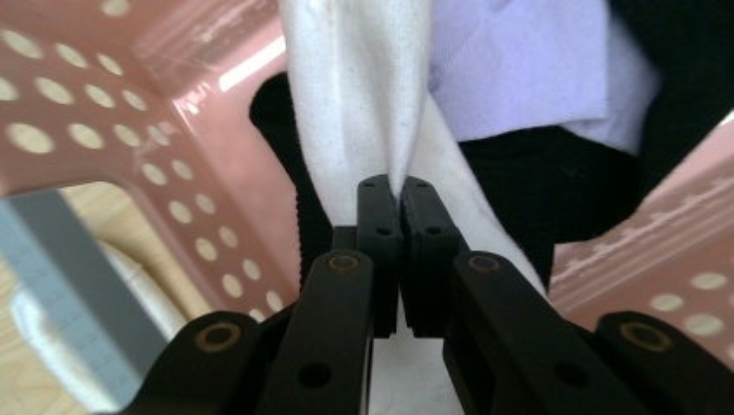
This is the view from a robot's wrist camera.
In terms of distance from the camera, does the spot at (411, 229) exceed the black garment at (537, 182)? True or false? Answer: False
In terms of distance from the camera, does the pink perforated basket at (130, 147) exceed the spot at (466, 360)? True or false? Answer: True
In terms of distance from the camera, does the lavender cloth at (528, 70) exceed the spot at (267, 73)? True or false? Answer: False
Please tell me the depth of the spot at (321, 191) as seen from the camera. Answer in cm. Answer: 12.0 centimeters
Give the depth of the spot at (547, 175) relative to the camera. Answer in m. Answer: 0.142 meters
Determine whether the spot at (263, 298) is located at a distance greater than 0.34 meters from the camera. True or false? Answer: False
